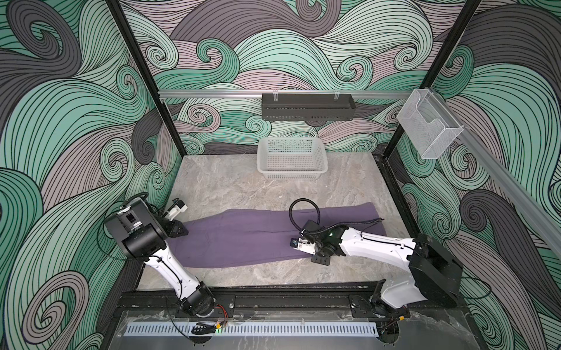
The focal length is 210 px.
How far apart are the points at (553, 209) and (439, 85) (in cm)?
57.3
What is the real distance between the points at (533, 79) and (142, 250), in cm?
110.3
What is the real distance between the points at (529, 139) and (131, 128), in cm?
128.2
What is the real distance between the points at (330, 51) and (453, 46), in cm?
45.6
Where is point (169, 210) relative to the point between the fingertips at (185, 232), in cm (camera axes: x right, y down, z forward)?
-3.5, -10.9, -7.3
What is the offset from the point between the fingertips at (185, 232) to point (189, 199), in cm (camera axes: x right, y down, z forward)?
-3.7, -12.7, 12.4
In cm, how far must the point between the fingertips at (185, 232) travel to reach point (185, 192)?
23.8
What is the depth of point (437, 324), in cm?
71.3
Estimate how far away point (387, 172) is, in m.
1.207
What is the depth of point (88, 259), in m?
0.641
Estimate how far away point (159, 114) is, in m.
1.031
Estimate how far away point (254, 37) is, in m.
0.816
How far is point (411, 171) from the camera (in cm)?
106.2
